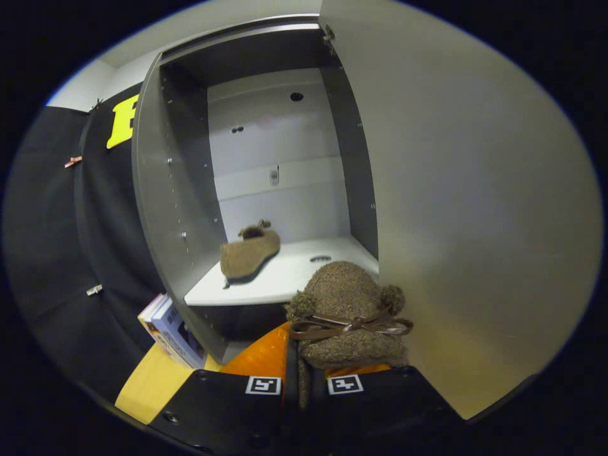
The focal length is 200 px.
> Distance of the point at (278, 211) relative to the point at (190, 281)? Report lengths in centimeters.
30.1
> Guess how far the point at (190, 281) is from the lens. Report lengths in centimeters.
33.9
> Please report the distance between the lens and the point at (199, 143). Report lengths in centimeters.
42.5
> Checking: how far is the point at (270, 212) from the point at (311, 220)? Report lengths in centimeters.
11.2
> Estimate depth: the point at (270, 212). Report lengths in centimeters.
53.8
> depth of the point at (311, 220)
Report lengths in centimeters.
54.3
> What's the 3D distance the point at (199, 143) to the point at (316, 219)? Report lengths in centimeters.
39.1
